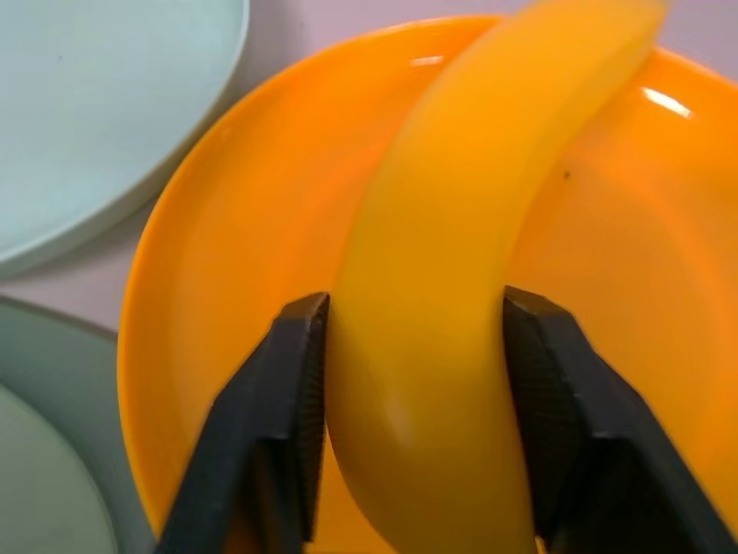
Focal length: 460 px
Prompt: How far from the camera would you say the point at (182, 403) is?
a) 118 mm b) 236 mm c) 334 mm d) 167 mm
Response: a

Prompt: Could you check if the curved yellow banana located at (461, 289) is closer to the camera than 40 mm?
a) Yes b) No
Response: b

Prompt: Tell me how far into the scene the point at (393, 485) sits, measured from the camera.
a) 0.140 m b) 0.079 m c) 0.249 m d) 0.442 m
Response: b

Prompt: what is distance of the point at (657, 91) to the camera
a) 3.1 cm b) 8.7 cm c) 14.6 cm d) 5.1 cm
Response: c

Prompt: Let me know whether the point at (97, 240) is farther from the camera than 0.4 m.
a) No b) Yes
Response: a

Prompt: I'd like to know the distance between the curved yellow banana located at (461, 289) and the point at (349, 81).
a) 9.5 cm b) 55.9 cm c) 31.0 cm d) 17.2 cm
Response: a

